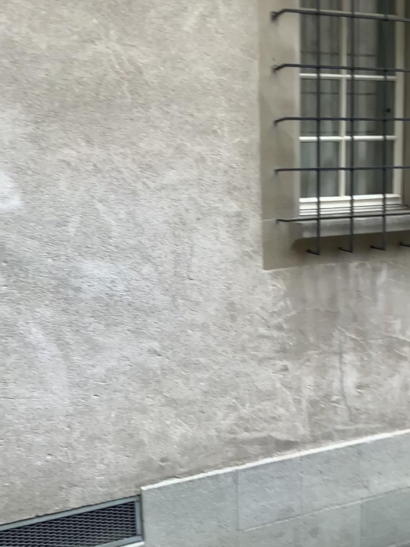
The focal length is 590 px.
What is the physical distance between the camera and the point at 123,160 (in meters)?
2.07

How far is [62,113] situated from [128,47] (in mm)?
329

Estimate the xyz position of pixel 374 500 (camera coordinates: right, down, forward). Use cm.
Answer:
(77, 103, 267)

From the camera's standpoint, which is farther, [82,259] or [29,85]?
[82,259]

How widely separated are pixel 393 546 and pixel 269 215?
1689 mm

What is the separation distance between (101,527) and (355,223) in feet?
5.06

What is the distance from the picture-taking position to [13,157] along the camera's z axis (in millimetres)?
1942

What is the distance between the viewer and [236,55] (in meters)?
2.16

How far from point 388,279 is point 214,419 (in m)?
0.95

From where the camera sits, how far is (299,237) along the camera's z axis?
2.35 meters

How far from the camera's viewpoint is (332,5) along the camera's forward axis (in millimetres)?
2524

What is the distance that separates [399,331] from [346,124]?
36.9 inches

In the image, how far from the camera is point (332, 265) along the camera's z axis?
8.00 ft

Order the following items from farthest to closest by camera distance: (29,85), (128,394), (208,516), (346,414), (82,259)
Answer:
(346,414) > (208,516) > (128,394) > (82,259) > (29,85)

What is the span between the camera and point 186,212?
2179mm

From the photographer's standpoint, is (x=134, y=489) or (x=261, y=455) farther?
(x=261, y=455)

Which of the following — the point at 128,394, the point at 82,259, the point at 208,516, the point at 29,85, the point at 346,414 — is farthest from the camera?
the point at 346,414

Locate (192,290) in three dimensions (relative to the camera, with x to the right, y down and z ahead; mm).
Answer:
(-48, 63, 2234)

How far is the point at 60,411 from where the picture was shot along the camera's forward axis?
6.99 feet

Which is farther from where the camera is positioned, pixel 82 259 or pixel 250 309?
pixel 250 309

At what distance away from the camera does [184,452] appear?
7.66 feet

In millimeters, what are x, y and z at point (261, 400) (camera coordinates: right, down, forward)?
(230, 518, 2408)

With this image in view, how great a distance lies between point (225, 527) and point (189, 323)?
2.86 ft
